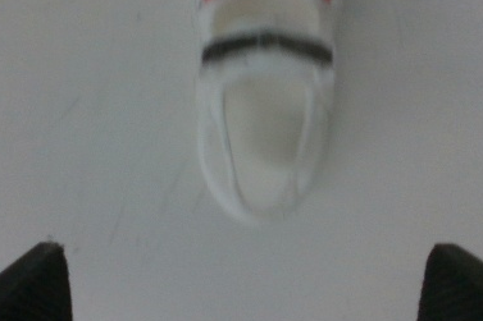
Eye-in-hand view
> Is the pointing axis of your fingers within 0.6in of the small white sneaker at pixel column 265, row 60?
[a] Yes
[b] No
b
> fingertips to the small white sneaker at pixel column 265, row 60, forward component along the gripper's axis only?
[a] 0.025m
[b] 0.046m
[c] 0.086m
c
